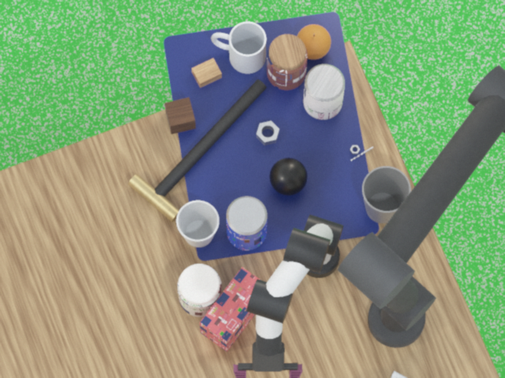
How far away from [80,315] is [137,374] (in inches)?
6.08

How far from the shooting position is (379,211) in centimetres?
365.5

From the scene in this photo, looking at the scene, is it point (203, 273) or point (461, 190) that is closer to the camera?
point (203, 273)

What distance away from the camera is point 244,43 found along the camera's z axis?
12.695ft

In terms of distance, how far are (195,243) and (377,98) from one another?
95.2 centimetres

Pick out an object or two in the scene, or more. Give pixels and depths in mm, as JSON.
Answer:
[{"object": "can", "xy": [246, 223], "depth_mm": 3652}, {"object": "box", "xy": [230, 311], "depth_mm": 3634}]

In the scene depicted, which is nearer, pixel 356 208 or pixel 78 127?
pixel 356 208

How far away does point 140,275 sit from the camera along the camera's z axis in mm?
3738

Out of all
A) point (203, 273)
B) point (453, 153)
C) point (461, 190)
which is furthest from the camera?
point (461, 190)

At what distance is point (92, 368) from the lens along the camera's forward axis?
12.090 feet

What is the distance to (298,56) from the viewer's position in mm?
3743

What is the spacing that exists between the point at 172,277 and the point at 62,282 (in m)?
0.20

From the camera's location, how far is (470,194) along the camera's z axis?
4.45 metres

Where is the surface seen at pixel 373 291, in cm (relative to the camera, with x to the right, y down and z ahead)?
(18.2, 15.4, 303.0)

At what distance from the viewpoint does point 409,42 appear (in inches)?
179.58

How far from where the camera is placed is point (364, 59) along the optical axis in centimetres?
454.9

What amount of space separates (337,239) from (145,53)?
1.13m

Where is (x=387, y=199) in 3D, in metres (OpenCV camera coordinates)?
(0.253, 0.020, 3.777)
